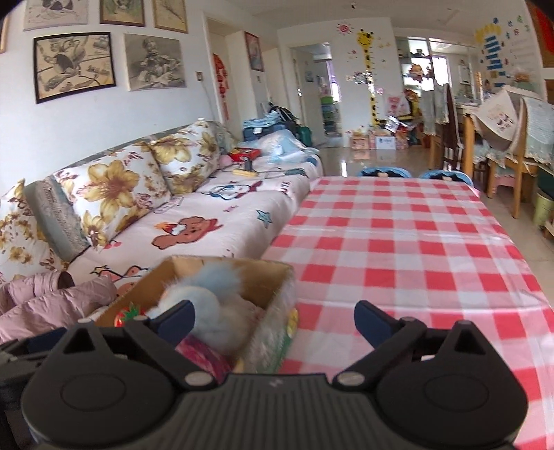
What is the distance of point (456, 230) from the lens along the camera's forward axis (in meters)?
0.479

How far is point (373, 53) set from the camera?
117.67 inches

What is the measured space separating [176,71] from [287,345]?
6.441ft

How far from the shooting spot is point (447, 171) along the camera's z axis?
816 millimetres

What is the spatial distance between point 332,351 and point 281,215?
2.651ft

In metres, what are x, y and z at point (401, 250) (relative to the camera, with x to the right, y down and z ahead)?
(0.241, 0.016, 0.456)

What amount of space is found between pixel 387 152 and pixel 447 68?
2.575 metres

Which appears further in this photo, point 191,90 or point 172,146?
point 191,90

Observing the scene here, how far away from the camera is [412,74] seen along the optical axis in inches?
134.72

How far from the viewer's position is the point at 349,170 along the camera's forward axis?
9.611 ft

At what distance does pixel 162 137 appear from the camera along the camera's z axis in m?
1.270

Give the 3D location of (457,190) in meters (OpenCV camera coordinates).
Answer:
(0.593, -0.171, 0.681)

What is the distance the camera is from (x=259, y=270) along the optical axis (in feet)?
1.052

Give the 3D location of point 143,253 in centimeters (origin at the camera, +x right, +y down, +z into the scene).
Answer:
(-45.8, 3.7, 81.1)

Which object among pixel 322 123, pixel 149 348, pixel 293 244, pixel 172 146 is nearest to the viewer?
pixel 149 348

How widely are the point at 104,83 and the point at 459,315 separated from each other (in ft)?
5.567

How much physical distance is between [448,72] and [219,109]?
4529mm

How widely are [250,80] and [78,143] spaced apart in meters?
2.223

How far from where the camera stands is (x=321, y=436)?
1.51 inches

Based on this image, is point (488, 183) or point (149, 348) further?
point (488, 183)

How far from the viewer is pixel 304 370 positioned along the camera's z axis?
279 millimetres

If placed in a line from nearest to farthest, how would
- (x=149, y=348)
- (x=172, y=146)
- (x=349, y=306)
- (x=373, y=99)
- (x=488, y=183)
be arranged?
1. (x=149, y=348)
2. (x=349, y=306)
3. (x=172, y=146)
4. (x=488, y=183)
5. (x=373, y=99)

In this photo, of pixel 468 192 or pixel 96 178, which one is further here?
pixel 96 178
